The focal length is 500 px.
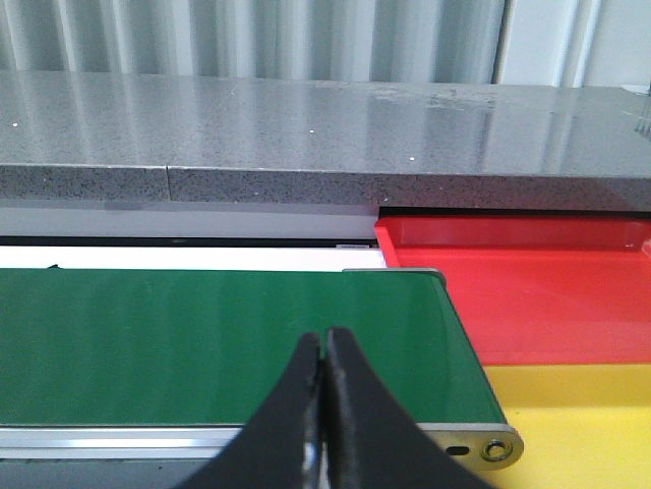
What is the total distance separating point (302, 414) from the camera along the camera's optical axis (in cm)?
7.9

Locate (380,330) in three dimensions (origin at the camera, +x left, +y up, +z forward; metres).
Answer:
(-0.037, -0.062, 0.316)

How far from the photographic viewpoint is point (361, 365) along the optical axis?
95 millimetres

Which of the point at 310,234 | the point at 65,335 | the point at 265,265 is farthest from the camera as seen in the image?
the point at 310,234

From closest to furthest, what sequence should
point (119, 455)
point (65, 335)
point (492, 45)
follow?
point (119, 455)
point (65, 335)
point (492, 45)

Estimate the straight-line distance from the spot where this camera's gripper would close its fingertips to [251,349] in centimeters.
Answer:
18.9

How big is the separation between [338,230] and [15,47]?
880 mm

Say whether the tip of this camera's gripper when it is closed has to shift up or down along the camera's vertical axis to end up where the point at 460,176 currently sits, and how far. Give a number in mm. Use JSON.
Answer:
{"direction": "up", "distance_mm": 89}

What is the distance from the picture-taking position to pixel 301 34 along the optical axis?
1009 mm

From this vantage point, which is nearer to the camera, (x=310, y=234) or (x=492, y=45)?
(x=310, y=234)

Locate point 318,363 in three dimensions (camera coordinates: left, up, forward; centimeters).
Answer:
(0.1, -2.5, 9.6)

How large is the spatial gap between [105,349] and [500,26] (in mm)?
982

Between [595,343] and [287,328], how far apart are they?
0.266 meters

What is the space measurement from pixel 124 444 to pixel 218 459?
20.8 cm

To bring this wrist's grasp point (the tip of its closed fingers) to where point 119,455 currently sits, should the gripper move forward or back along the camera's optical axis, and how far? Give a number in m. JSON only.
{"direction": "forward", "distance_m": 0.130}

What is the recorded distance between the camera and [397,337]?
1.016ft

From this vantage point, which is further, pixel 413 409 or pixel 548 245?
pixel 548 245

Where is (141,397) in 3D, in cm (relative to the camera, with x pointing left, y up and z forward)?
(9.3, -8.5, 26.0)

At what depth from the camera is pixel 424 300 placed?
0.349m

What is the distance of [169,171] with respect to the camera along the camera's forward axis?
50.7cm

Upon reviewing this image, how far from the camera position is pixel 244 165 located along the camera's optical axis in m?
0.519

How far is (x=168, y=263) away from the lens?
52.2 cm

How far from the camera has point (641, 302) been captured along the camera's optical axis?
47.2 centimetres

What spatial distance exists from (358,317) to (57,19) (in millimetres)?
1018

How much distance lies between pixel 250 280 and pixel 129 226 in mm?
249

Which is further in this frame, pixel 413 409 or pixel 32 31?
pixel 32 31

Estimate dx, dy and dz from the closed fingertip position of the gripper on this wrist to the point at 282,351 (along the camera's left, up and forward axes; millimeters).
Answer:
(27, -38, 179)
